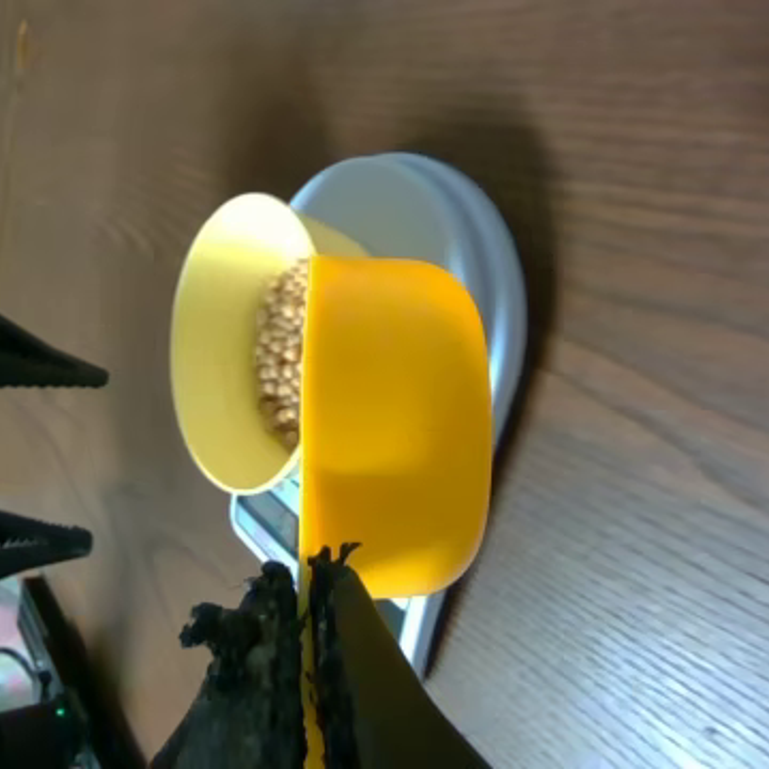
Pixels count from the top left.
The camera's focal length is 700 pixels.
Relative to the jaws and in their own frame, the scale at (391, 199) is 0.041 m to the right, 0.023 m up and 0.207 m forward.
